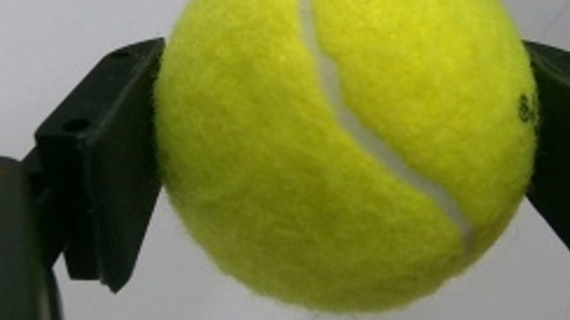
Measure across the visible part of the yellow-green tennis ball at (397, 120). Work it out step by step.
Actual span ~ 6.5 cm
Endpoints: (157, 120), (536, 120)
Span in pixels = 536 - 157 = 379 px
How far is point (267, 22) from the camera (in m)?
0.076
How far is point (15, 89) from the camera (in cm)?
28.1
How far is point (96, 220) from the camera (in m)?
0.078
